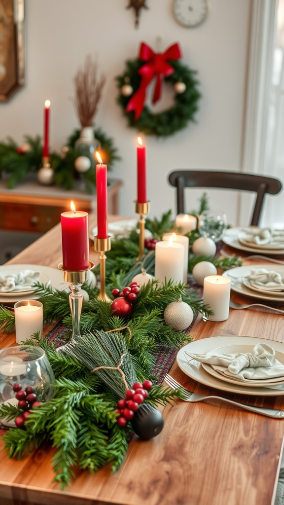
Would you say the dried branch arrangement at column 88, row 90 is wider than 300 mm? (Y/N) N.
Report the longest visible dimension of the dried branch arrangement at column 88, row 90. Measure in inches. 14 in.
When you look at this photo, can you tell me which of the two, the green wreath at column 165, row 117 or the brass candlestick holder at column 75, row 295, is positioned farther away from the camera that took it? The green wreath.
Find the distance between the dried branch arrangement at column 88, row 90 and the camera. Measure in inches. 153 in.
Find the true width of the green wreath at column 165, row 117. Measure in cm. 40 cm.
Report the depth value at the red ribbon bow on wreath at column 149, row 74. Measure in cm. 378 cm.
